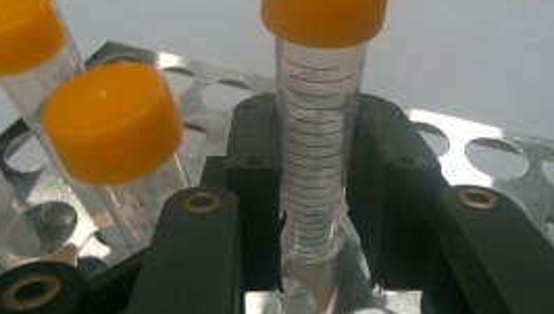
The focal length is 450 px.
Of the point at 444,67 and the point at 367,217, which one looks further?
the point at 444,67

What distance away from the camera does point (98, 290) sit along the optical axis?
6.6 centimetres

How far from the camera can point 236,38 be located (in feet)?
1.061

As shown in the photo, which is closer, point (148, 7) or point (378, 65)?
point (378, 65)

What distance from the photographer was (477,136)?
148mm

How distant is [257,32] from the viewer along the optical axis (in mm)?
329

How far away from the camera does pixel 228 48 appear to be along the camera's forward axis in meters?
0.314

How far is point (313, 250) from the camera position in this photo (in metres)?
0.105

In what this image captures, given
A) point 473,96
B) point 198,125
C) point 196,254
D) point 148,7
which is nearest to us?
point 196,254

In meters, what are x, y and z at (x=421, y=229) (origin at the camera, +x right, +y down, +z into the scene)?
(0.025, 0.013, 0.079)

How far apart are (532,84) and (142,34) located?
268 millimetres

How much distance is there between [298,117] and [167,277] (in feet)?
0.125

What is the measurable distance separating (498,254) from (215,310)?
0.038m

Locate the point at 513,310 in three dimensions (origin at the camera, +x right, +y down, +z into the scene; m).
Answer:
(0.027, 0.017, 0.052)

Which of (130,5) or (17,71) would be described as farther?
(130,5)

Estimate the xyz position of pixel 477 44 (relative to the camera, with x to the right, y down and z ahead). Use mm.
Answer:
(142, -80, 314)

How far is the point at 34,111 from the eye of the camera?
0.368ft

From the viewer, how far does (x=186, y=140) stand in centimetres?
14.5

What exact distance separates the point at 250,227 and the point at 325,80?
0.093 ft

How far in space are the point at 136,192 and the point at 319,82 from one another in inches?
1.36

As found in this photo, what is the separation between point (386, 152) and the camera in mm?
78

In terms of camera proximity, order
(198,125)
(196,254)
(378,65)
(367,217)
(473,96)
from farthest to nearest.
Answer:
(378,65)
(473,96)
(198,125)
(367,217)
(196,254)

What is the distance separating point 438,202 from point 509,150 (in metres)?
0.089
